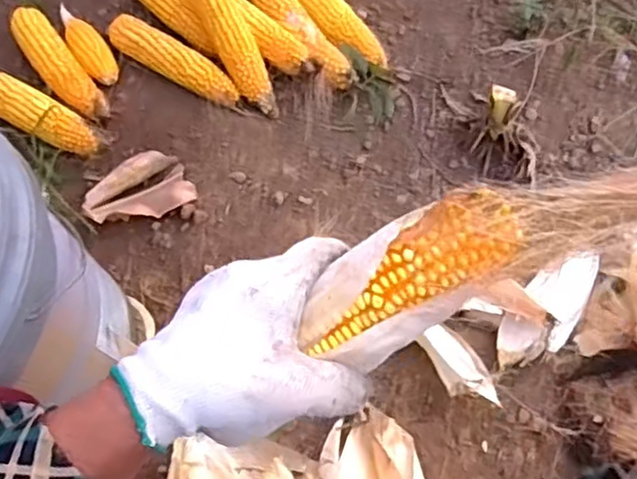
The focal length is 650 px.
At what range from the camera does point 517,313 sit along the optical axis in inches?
31.46

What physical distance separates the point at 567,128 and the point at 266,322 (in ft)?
2.583

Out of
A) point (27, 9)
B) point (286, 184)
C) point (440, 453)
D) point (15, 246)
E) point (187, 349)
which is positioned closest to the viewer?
point (187, 349)

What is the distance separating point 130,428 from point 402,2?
3.144 feet

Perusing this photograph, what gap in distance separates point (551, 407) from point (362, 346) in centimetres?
52.7

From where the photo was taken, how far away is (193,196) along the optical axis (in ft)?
2.887

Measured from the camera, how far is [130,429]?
0.308m

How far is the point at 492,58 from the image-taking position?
1.018 metres

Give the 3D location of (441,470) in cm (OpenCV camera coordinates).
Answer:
(13.9, 25.9, 73.9)

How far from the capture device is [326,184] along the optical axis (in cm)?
90.5

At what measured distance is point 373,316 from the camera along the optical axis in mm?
344

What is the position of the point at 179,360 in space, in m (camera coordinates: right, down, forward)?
(-0.067, 0.058, 0.320)

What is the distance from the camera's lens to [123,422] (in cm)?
30.7

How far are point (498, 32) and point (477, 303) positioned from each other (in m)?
0.500

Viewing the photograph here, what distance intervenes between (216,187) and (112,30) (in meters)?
0.308

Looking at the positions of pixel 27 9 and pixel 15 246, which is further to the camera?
pixel 27 9

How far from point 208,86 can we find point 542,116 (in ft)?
1.635

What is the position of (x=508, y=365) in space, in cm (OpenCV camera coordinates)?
(23.1, 15.2, 79.1)

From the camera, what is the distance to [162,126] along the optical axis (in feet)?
3.097

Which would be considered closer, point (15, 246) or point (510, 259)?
point (510, 259)

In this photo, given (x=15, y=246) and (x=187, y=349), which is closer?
(x=187, y=349)

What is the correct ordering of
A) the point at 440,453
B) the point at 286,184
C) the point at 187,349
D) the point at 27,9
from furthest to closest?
the point at 27,9, the point at 286,184, the point at 440,453, the point at 187,349

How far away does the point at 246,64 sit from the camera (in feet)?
3.074
